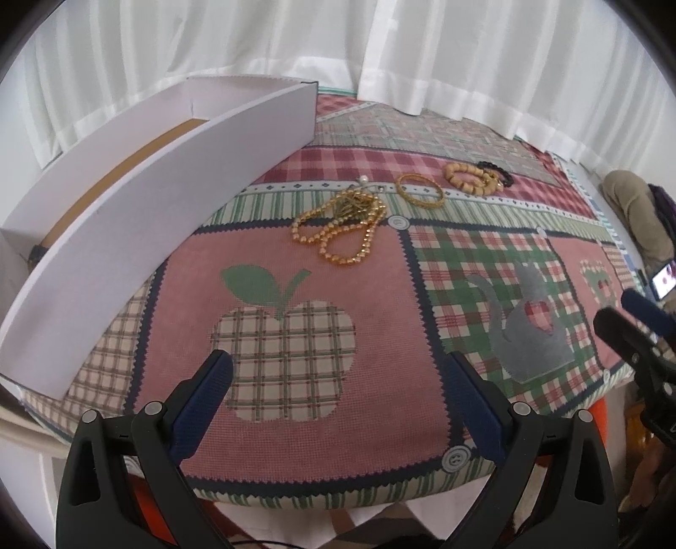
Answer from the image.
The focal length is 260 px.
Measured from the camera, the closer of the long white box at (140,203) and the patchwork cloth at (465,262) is the long white box.
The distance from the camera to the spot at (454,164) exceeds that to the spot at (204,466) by 22.3 cm.
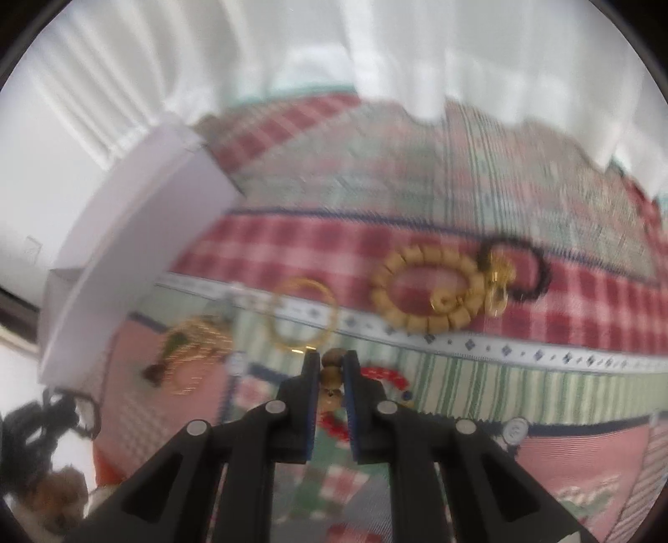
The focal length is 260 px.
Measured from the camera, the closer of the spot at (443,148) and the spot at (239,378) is the spot at (239,378).
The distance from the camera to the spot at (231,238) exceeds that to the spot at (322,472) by 11.6 cm.
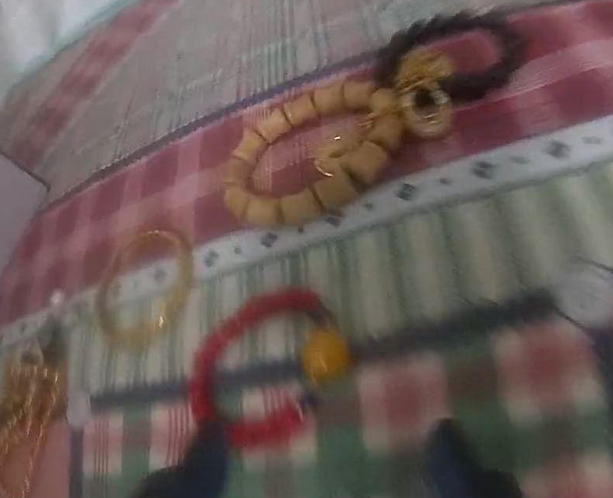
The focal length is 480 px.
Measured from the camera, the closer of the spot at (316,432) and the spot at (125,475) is the spot at (316,432).
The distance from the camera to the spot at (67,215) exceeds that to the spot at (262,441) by 14.8 cm.
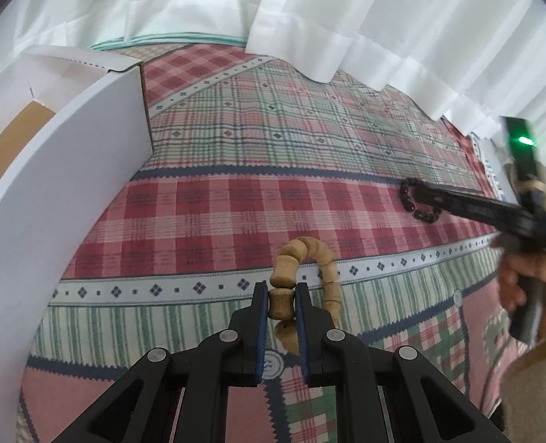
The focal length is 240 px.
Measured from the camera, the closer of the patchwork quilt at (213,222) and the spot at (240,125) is the patchwork quilt at (213,222).
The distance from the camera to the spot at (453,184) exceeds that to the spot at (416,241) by 8.5 cm.
